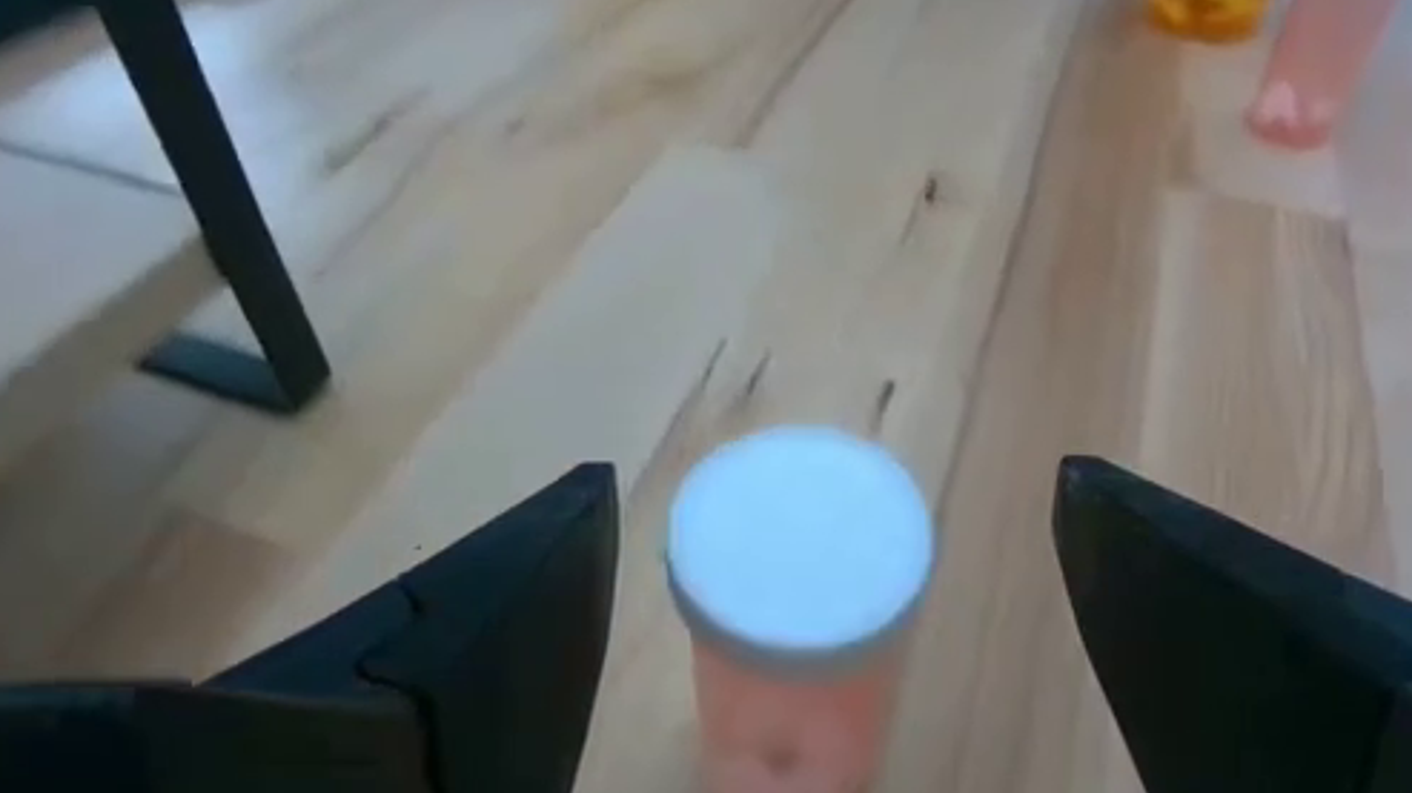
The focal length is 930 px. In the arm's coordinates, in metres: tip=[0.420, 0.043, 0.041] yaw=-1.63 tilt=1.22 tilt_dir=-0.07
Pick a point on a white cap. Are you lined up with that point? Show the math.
White cap: pixel (803, 519)
Spot straight below the gripper: (837, 502)
Offset right in the image ≈ -0.005 m
Offset up in the image ≈ -0.012 m
Image right, in the arm's axes = (cos(yaw), sin(yaw)) = (cos(-1.63), sin(-1.63)) = (-0.059, -0.998)
Image up, in the arm's axes = (-sin(yaw), cos(yaw)) = (0.998, -0.059)
Move = offset right × image right + offset up × image up = -0.005 × (-0.059, -0.998) + (-0.012) × (0.998, -0.059) = (-0.012, 0.006) m
Goal = tip + move = (0.420, 0.043) + (-0.012, 0.006) = (0.408, 0.049) m
Distance to move = √((-0.012)² + 0.006²) = 0.013 m
Lined up (within 0.02 m)? 0.013 < 0.02, so yes
